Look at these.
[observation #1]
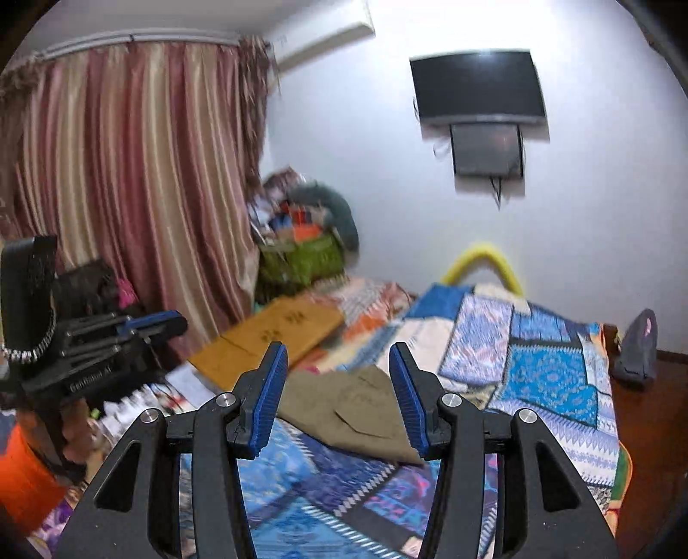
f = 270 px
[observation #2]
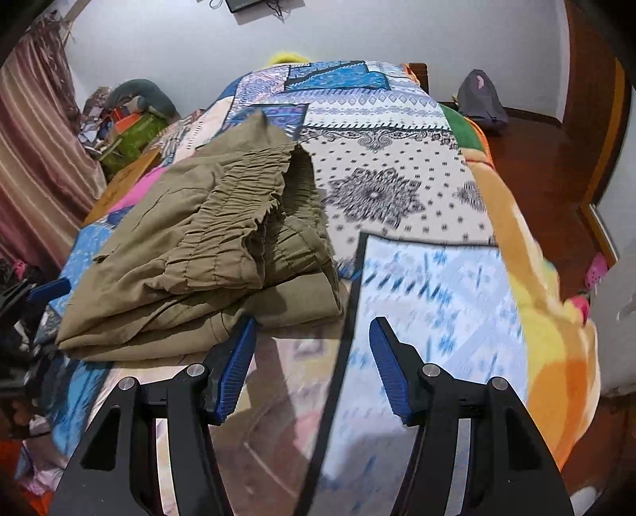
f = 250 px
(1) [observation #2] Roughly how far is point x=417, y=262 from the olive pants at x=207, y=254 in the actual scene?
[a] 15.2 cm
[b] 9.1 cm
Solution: a
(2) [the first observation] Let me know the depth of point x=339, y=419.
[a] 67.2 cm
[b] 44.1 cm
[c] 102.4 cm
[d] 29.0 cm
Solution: b
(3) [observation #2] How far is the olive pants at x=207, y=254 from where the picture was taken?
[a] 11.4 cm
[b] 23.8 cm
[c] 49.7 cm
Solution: a
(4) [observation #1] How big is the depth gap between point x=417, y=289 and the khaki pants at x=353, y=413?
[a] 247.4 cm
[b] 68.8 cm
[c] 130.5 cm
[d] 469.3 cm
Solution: c
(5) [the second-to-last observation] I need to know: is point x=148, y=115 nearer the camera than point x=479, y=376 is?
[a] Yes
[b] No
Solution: b
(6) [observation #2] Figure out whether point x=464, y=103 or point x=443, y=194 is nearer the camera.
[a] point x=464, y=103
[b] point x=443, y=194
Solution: b
